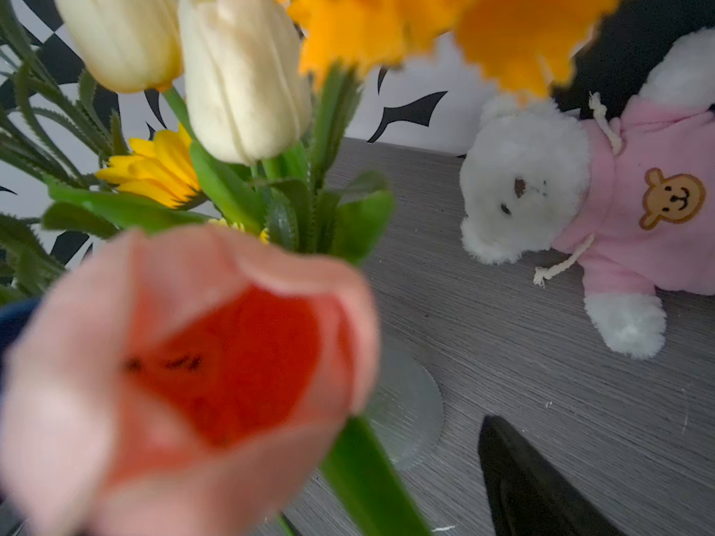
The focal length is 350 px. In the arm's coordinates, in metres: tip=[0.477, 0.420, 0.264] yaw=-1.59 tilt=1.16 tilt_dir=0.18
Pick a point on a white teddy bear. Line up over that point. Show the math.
White teddy bear: at (674, 196)
Spot straight below the gripper: (479, 490)
Error right in the picture ~ 0.172 m
Error up in the picture ~ 0.146 m
Picture right, in the arm's axes = (cos(yaw), sin(yaw)) = (cos(-1.59), sin(-1.59)) = (-0.019, -1.000)
Picture up, in the arm's axes = (-sin(yaw), cos(yaw)) = (1.000, -0.019)
Move = error right * picture right + error up * picture up = 0.172 * (-0.019, -1.000) + 0.146 * (1.000, -0.019) = (0.143, -0.175) m
Goal = tip + move = (0.477, 0.420) + (0.143, -0.175) = (0.620, 0.245) m
Length of the move = sqrt(0.143**2 + (-0.175)**2) = 0.226 m
Lined up before moving (within 0.02 m)? 0.226 >= 0.02, so no
